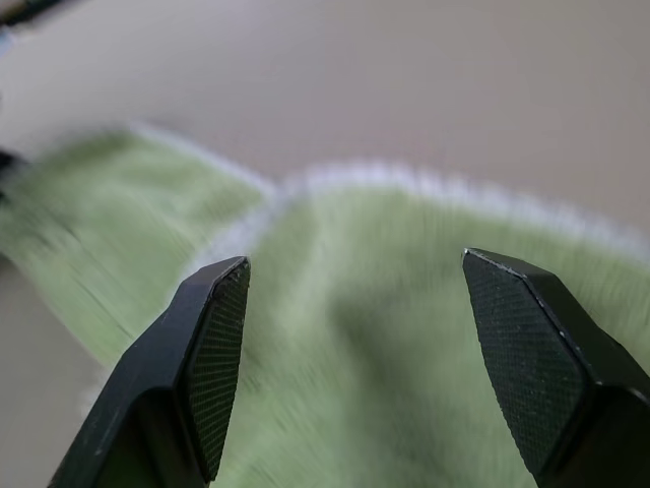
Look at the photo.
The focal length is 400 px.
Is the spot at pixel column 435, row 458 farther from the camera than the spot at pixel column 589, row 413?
Yes
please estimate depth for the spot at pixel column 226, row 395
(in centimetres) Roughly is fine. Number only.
8
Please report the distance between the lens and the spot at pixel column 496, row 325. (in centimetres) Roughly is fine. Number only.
8
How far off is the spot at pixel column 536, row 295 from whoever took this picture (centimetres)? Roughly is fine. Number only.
7
